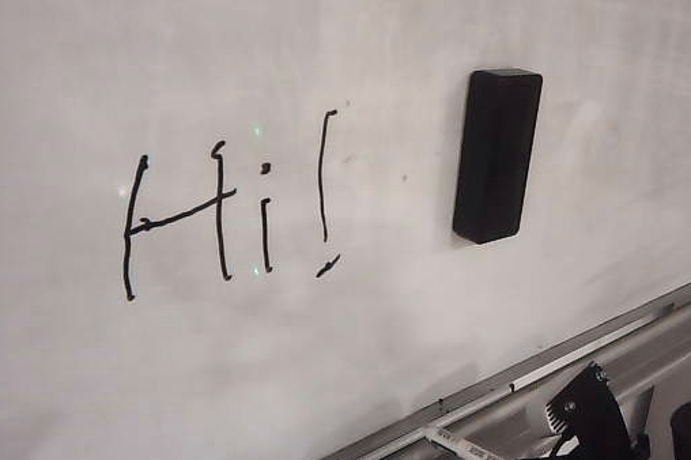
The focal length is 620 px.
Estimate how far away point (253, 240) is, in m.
0.362
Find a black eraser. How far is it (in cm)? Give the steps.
Position in the image: (503, 94)
Edges: (480, 243), (507, 70)
Span in pixels = sqrt((507 - 480)^2 + (243 - 70)^2) = 175 px
Actual span ≈ 12.4 cm
Distance = focal length * actual span / span in pixels = 620 * 12.4 / 175 = 43.9 cm
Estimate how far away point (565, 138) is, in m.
0.514
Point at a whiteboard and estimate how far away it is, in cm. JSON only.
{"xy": [125, 42], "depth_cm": 28.0}
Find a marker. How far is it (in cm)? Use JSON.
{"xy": [441, 437], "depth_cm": 53.5}
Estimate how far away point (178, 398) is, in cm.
37.1
